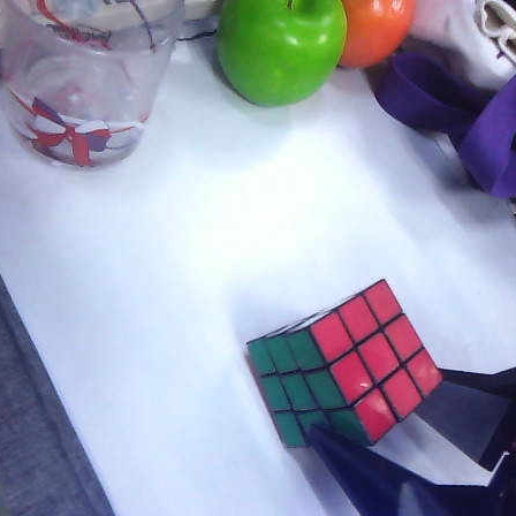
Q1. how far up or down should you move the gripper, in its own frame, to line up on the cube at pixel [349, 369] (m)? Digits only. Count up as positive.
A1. -0.065

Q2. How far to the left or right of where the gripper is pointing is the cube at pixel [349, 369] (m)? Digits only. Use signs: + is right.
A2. 0.051

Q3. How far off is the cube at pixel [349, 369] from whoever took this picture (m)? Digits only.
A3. 0.226

